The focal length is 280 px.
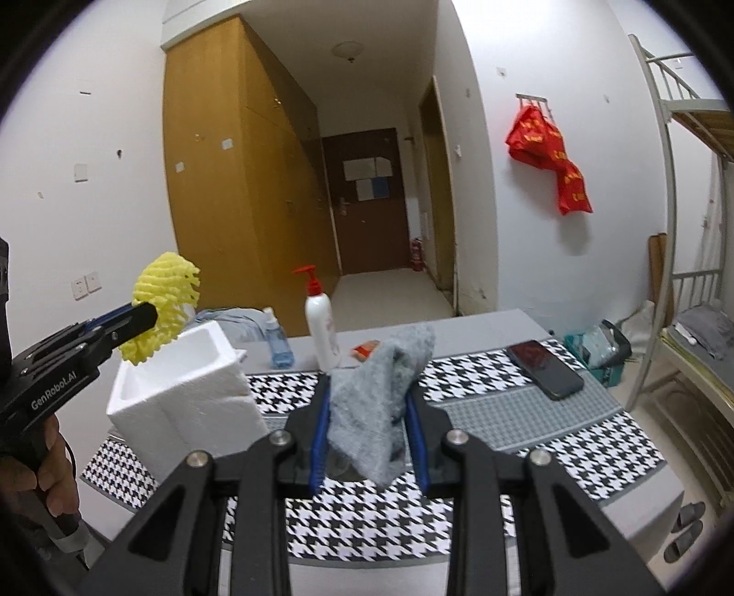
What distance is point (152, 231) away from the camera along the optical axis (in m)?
1.205

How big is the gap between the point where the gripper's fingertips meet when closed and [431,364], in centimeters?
39.0

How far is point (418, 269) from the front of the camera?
12.527 ft

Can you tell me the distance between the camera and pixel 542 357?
1.411ft

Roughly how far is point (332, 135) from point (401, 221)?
158.1 cm

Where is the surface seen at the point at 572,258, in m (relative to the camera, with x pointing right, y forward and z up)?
(1.174, 1.280, 0.306)

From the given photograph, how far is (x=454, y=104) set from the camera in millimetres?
1381

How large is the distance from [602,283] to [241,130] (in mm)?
2336

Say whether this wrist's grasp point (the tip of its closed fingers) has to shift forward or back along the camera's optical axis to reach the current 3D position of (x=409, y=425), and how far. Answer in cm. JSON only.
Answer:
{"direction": "back", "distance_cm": 4.0}

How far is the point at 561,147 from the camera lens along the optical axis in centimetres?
96.0

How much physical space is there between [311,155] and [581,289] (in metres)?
2.935

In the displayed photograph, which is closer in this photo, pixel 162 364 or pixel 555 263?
pixel 162 364

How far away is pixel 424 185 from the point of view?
2.951 metres

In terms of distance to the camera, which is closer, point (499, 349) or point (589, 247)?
point (499, 349)

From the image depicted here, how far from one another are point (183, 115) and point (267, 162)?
2.264ft

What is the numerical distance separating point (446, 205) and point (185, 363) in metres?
2.777

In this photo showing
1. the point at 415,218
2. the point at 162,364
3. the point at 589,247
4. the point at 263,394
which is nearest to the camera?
the point at 162,364

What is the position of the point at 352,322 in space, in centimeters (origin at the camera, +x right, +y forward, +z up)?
(-13.5, 254.3, -9.9)

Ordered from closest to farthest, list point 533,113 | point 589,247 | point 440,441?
1. point 440,441
2. point 533,113
3. point 589,247

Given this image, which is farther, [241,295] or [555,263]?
[241,295]

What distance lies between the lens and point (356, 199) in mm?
3682

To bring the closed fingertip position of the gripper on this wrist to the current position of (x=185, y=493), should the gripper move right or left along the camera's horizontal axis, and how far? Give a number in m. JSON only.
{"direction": "left", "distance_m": 0.049}

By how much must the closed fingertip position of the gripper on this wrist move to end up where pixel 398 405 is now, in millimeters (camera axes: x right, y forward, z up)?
(10, -33, 3)

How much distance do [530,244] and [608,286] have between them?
0.742m

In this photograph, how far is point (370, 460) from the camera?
0.282 feet

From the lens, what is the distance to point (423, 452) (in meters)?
0.072

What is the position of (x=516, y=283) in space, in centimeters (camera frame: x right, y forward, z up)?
(80.3, 136.0, 15.6)
